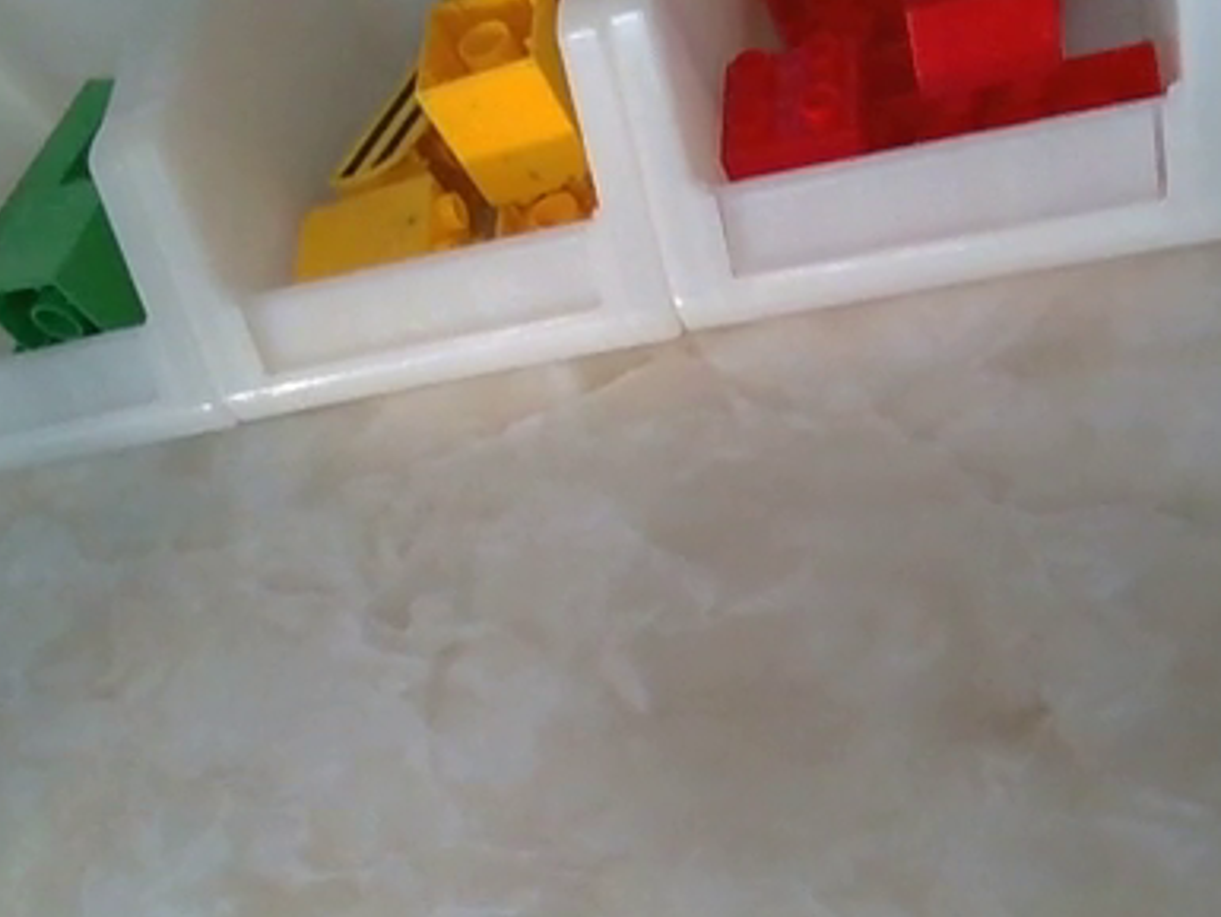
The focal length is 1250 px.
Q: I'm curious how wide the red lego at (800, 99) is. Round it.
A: 0.03 m
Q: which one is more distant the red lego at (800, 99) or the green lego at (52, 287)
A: the green lego
